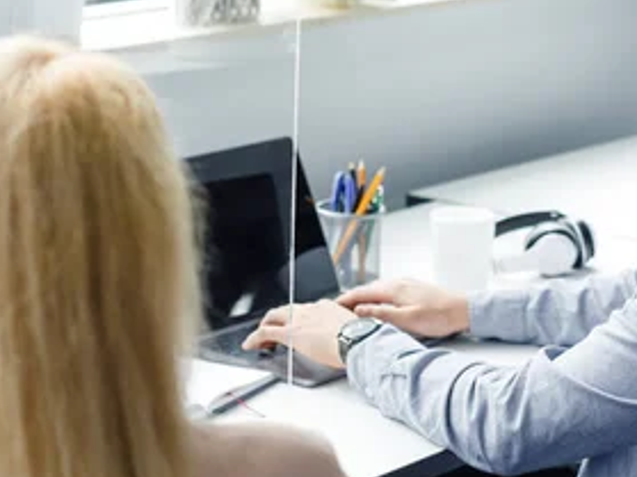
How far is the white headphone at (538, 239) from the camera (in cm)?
223.0
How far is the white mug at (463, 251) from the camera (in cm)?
215.8
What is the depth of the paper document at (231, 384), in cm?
186.4
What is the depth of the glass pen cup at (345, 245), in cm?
215.4
